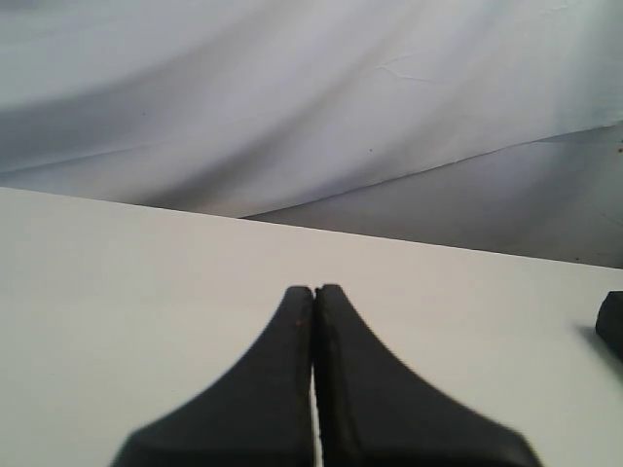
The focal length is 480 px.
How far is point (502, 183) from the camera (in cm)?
92.9
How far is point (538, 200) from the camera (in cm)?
94.7
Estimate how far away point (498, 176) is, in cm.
92.4
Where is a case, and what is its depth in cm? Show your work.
Position in the image: (614, 327)
Edges: (608, 292), (608, 349)
Apparent span = 349 - 292 = 57 px
Actual span ≈ 6.3 cm
Depth = focal length · actual span / apparent span = 480 · 6.3 / 57 = 53.1 cm
